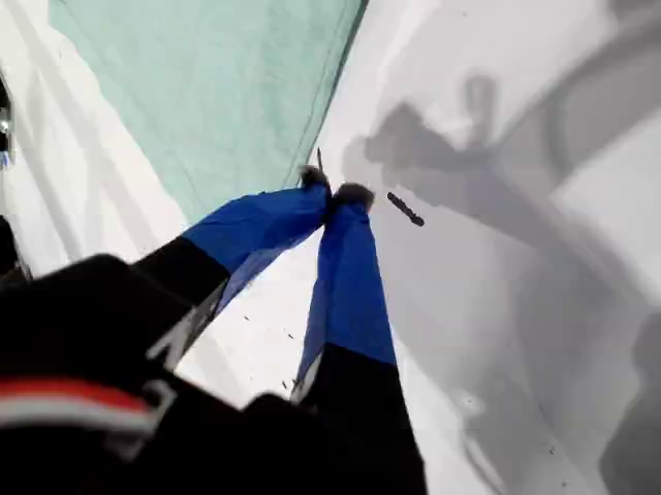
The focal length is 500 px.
The camera is separated from the point at [652, 336] by 150 mm.
The point at [154, 86] lies at roughly 331 mm from the camera.
The real-world distance between the point at [154, 86] and the point at [243, 17] is approximately 119 mm.
As far as I can tell, the point at [434, 259] is 201 mm from the camera.
distance from the point at [415, 41] to the point at [454, 340] is roughly 115 mm
Of the point at [439, 286] and the point at [243, 17], the more distant from the viewpoint is the point at [243, 17].
